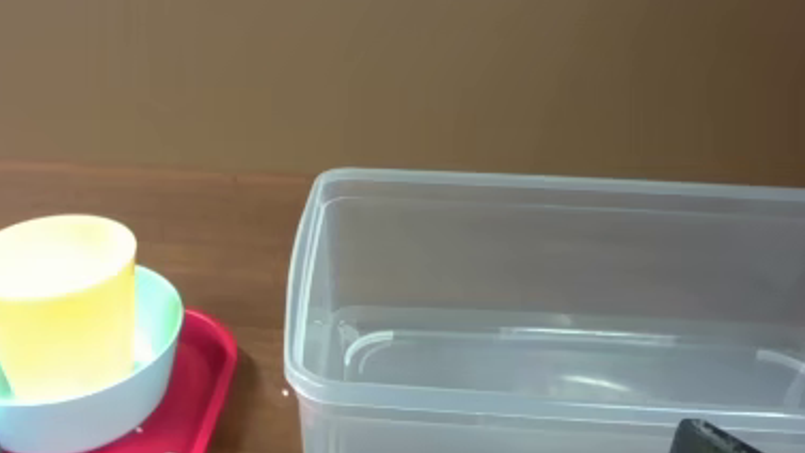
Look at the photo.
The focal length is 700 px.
Q1. Measuring the gap starting at the cup and ending at the gripper, which direction would the ruler point, from the camera's view, left or right?
A1. Right.

Q2. A person stands in front of the camera, facing it. Which of their hands, right or left, is nearer to the bowl at (48, 426)?
A2. Right.

